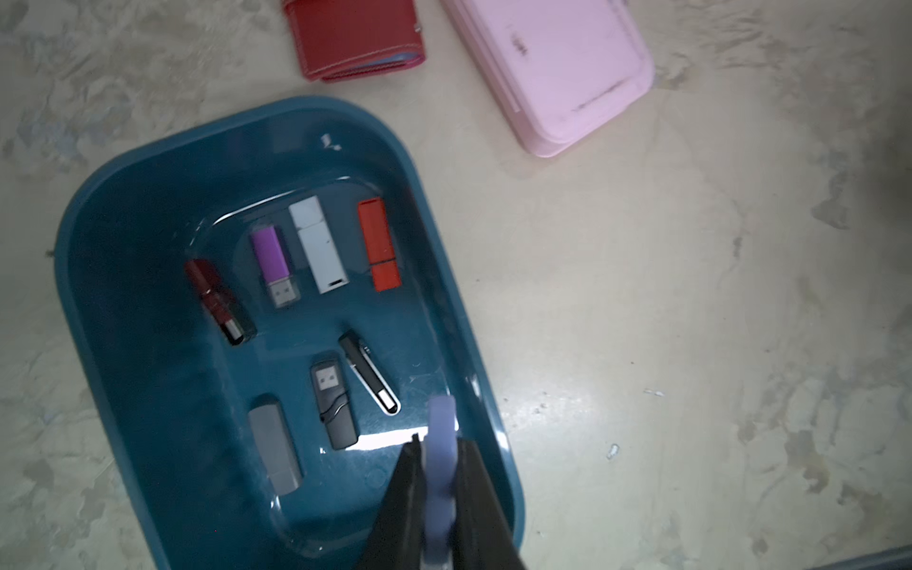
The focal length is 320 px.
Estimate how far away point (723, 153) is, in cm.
23.5
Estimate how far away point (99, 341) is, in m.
0.143
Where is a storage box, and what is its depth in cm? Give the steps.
Location: (123, 297)
Endpoints: (102, 422), (461, 301)
Apparent size = sqrt((461 - 102)^2 + (422 - 301)^2) = 379 px
True size: about 16.7 cm
Distance from the camera = focal length * true size / apparent size = 320 * 16.7 / 379 = 14.1 cm
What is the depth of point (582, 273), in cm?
22.5
